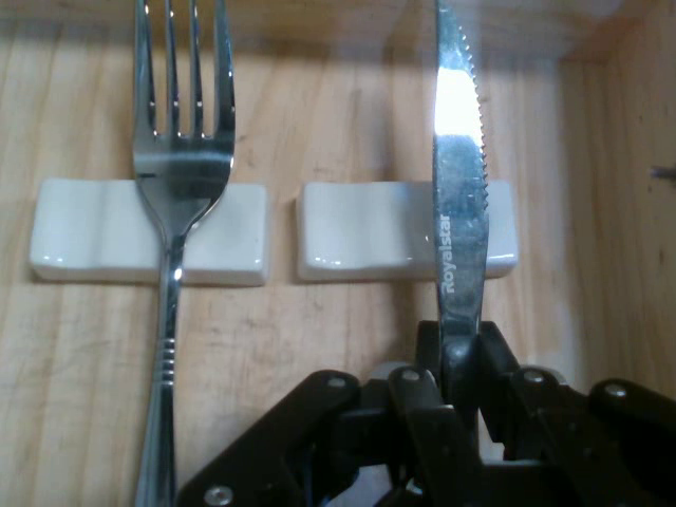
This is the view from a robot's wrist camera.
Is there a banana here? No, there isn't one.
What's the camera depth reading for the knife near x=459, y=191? 7.1 inches.
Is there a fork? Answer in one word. Yes
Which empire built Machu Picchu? The Inca Empire
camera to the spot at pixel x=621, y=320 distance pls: 8.9 inches.
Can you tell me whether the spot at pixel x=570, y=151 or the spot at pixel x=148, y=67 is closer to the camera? The spot at pixel x=148, y=67.
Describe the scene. A metal fork and a serrated knife marked "Royalstar" are in a light wooden box, with two glossy white rests beneath them. A black gripper reaches in from the bottom, around the lower part of the knife.
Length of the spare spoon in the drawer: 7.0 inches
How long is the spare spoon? The spare spoon is 7.0 inches long.
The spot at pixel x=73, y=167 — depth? 9.0 inches.
